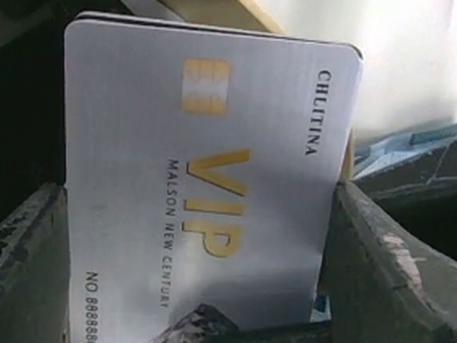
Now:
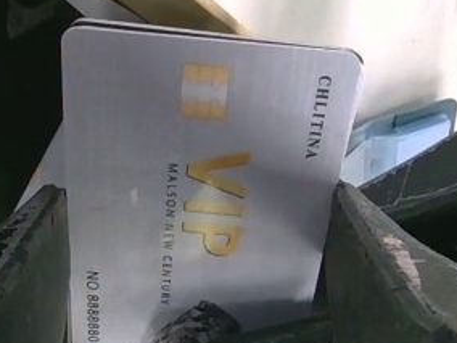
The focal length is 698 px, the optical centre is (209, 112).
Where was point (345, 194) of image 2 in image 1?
on the gripper
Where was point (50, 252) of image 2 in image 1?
on the gripper
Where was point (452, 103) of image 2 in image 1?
out of view
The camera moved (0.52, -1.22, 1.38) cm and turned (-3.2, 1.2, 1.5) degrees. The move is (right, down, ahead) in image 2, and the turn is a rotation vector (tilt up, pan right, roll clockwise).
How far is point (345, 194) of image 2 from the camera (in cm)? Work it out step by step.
Same point in image 1: it moves with the camera, so can't triangulate
Depth ~ 13.2 cm
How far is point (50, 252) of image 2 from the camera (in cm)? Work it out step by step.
Same point in image 1: it moves with the camera, so can't triangulate
Depth ~ 11.8 cm
